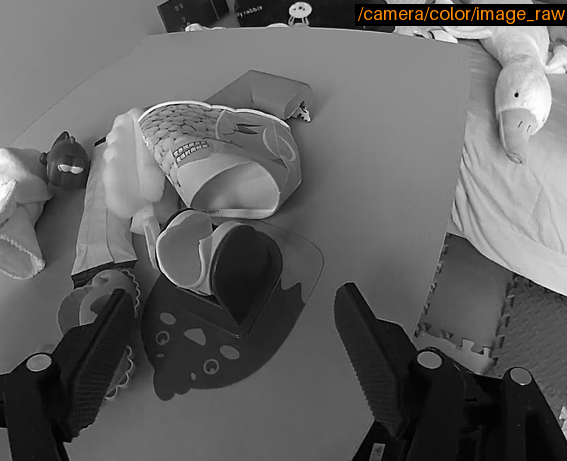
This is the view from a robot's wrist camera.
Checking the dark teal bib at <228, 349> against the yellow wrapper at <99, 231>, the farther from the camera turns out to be the yellow wrapper.
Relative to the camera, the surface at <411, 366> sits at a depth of 0.079 meters.
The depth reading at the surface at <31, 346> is 0.161 meters.
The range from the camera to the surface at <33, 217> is 0.216 meters.
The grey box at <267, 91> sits 0.225 meters from the camera.
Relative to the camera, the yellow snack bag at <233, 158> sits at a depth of 0.152 meters.
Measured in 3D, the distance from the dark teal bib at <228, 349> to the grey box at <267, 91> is 0.168 meters.
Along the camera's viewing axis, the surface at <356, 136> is 0.224 meters out.
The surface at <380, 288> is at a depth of 0.158 meters.
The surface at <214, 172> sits 0.149 meters from the camera.
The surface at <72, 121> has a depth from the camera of 0.332 meters.
